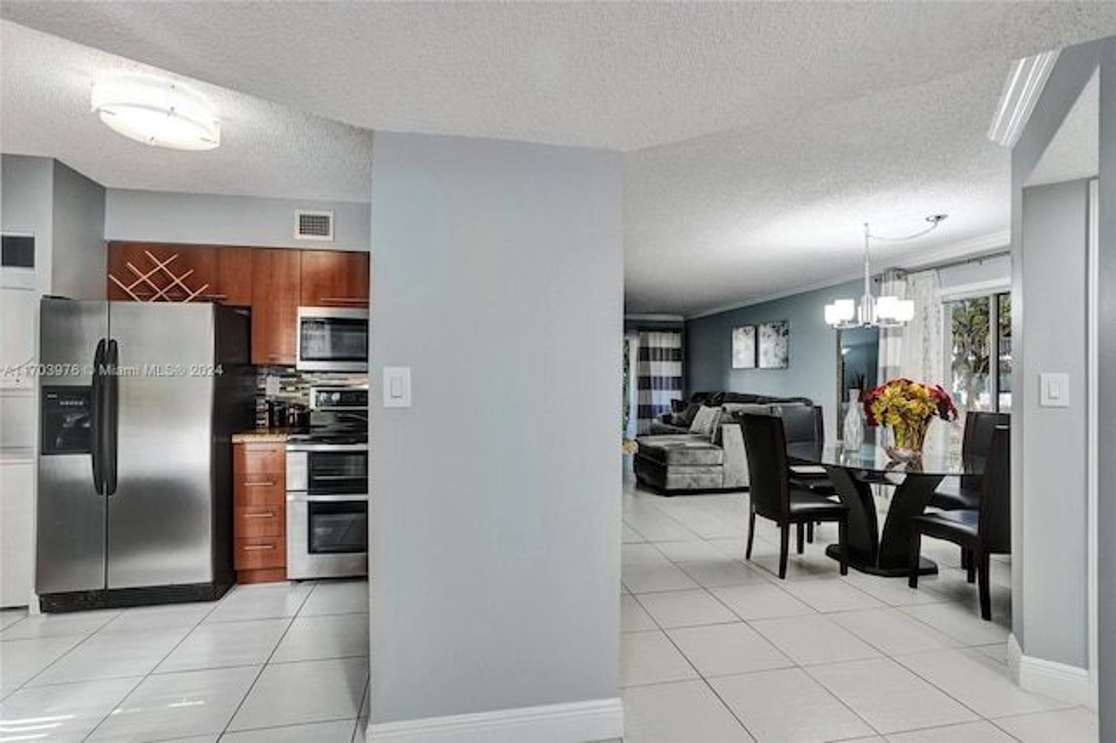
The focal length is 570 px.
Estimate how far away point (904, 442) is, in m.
3.52
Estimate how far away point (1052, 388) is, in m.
2.18
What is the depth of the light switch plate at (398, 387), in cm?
185.3
